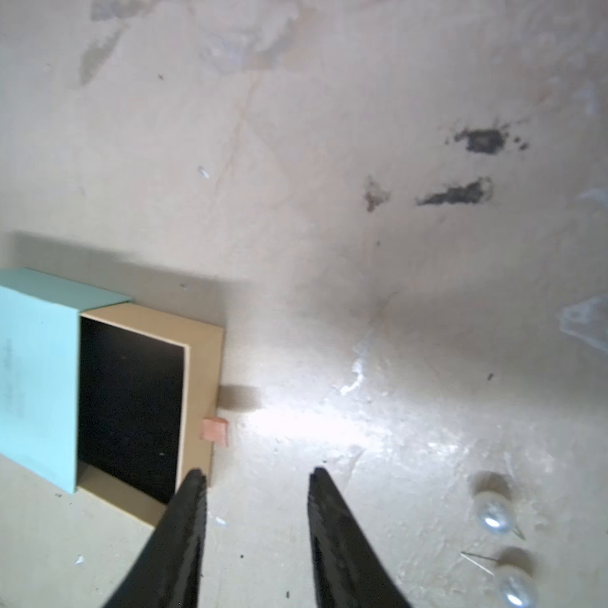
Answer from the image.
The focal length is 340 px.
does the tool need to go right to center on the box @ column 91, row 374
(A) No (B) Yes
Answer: A
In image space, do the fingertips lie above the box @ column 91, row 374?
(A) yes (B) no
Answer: B
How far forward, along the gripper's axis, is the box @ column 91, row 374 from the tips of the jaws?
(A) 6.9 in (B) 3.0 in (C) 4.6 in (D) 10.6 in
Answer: B
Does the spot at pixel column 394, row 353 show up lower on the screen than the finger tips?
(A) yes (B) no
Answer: B
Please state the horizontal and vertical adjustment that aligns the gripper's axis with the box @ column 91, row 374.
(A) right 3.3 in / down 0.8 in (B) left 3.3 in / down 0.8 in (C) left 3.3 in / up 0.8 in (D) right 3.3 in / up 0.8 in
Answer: B
